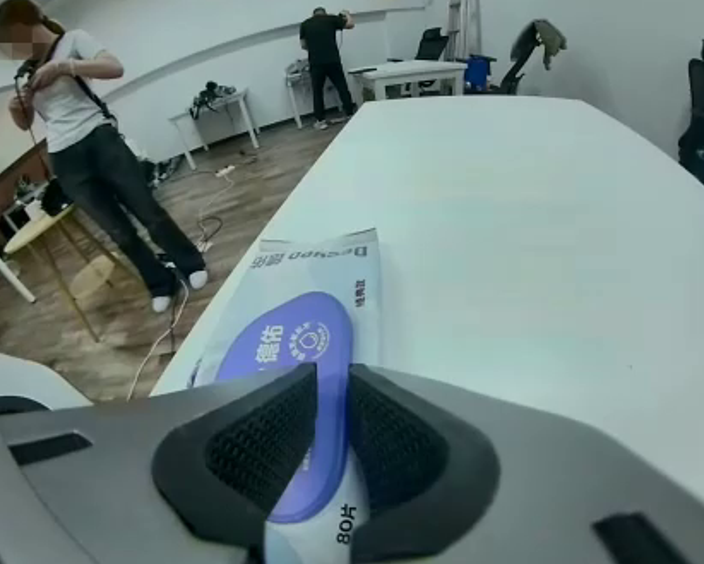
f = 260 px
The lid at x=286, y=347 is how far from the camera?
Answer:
Somewhere near 12.2 centimeters.
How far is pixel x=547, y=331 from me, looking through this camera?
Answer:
I'd estimate 14.7 centimeters.
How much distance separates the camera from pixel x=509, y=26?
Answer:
Roughly 177.8 centimeters from the viewpoint.
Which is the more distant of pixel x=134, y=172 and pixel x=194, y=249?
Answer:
Pixel x=194, y=249 is more distant.
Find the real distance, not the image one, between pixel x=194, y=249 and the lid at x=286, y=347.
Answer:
Somewhere around 149.7 centimeters.
